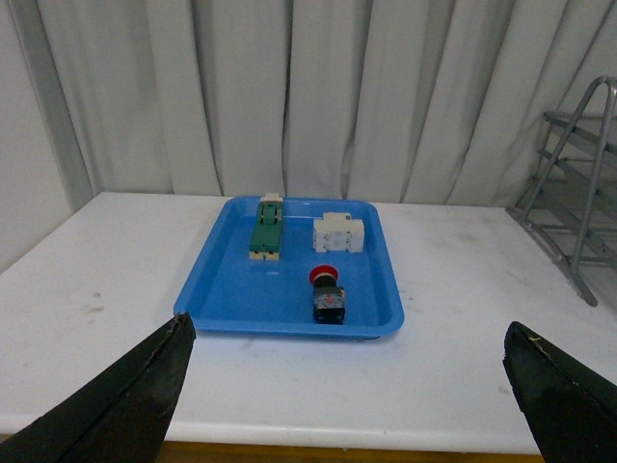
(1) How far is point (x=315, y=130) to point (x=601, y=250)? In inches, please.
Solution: 17.9
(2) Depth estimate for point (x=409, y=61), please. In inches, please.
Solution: 22.8
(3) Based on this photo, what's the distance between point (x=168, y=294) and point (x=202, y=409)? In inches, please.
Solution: 7.3
